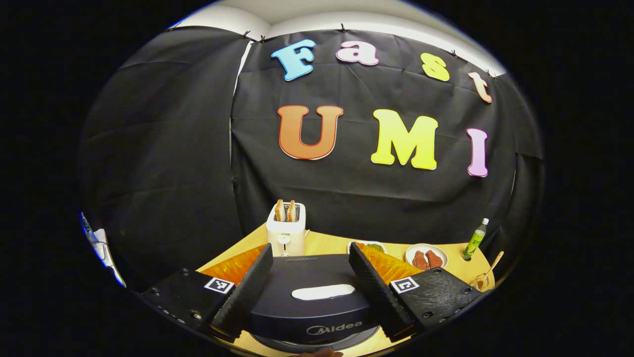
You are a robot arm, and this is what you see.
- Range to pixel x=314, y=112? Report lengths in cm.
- It's roughly 63.8 cm from the lens.
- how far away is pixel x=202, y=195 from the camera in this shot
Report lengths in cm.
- Looks like 61.8 cm.
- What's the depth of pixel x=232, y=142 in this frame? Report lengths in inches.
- The depth is 28.6 in.
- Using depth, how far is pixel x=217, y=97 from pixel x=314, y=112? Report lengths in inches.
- 19.9 in
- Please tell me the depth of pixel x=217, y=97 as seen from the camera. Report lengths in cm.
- Roughly 56.7 cm.
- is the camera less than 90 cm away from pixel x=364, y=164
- yep
